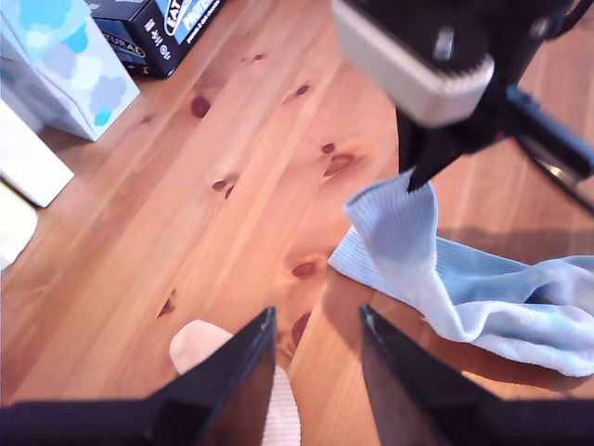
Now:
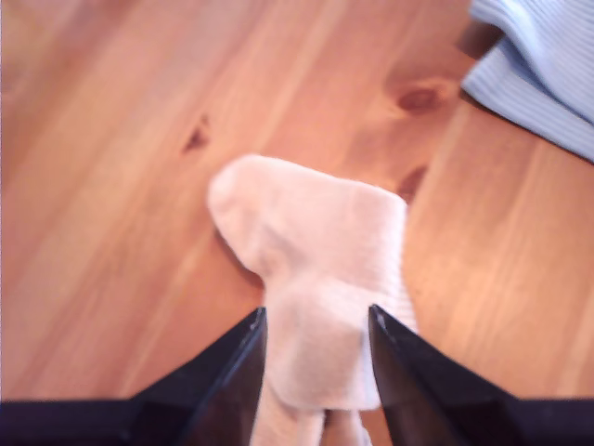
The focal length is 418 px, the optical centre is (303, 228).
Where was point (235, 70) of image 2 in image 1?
[193, 257]
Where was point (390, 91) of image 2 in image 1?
[287, 265]
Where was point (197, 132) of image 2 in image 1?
[168, 301]
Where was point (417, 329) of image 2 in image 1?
[302, 424]
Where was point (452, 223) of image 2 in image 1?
[324, 350]
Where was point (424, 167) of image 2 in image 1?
[308, 313]
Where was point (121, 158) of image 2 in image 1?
[119, 323]
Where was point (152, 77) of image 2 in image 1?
[141, 266]
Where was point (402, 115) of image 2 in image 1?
[295, 280]
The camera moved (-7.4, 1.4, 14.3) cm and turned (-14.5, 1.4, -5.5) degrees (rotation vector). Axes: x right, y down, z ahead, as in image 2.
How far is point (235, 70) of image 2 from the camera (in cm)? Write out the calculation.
In image 1: (193, 257)
Lens distortion: small
Without the rotation = (193, 257) rotated by (14.5, -1.4, 5.5) degrees = (183, 139)
Parallax in y = 139 - 70 = 69 px
Pixels from centre = 139 - 228 = -89 px
Depth = (focal length · move down - pixels from centre · move ahead) / parallax = (418 · 1.4 - (-89) · 14.3) / 69 = (585.2 - (-1272.7)) / 69 = 1857.9 / 69 = 26.9 cm
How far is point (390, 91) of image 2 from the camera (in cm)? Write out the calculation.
In image 1: (287, 265)
Lens distortion: small
Without the rotation = (287, 265) rotated by (14.5, -1.4, 5.5) degrees = (278, 156)
Parallax in x = 278 - 390 = -112 px
Pixels from centre = 278 - 303 = -25 px
Depth = (focal length · move right - pixels from centre · move ahead) / parallax = (418 · (-7.4) - (-25) · 14.3) / (-112) = (-3093.2 - (-357.5)) / (-112) = -2735.7 / (-112) = 24.4 cm
